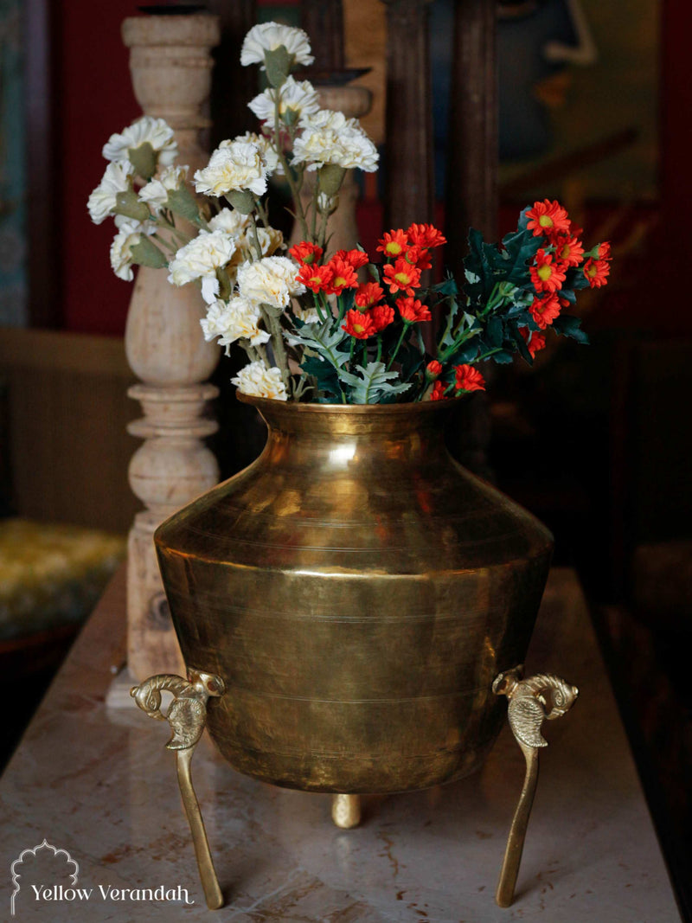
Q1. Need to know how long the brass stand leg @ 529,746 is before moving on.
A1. 160 millimetres

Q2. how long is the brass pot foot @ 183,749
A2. 161 millimetres

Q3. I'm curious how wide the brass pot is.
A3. 258 millimetres

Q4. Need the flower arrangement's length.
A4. 361 millimetres

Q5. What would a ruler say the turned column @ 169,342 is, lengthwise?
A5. 590 millimetres

